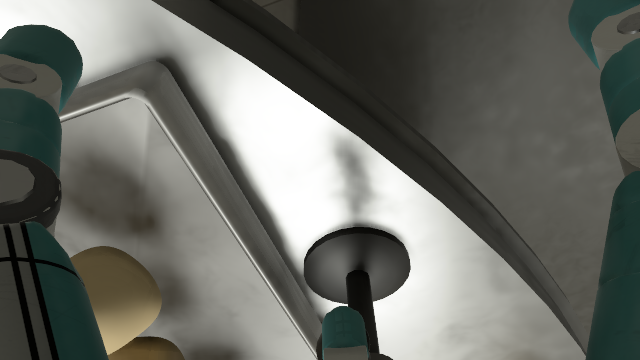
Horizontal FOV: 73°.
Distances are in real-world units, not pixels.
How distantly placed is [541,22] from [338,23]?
1.709ft

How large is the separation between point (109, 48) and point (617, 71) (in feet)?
0.917

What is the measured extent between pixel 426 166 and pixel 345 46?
811 mm

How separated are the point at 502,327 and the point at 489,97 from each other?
90.1 cm

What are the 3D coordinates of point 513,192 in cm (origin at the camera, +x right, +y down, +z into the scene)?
(65.3, 4.2, 144.9)

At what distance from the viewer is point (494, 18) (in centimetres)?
109.3

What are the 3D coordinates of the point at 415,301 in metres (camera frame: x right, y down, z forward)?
(0.098, 0.125, 0.442)

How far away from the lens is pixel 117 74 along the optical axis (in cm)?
27.7

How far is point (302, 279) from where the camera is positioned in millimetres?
418

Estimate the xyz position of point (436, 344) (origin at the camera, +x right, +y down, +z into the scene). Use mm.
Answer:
(133, 188, 492)

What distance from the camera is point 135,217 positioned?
35.8 cm

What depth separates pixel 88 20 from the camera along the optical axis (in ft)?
0.868

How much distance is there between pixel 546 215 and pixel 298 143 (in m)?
1.454

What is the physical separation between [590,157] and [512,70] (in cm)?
44.2

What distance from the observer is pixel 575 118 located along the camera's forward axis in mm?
1276

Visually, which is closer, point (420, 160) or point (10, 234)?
point (10, 234)

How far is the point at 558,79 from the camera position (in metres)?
1.199

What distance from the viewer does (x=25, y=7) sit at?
0.259 m

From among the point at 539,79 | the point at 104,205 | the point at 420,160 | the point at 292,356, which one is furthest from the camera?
the point at 539,79

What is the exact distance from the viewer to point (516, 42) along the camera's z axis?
1132 millimetres

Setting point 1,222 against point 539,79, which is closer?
point 1,222

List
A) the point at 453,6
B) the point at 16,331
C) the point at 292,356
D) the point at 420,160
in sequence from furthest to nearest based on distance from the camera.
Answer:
the point at 453,6 > the point at 292,356 > the point at 420,160 > the point at 16,331
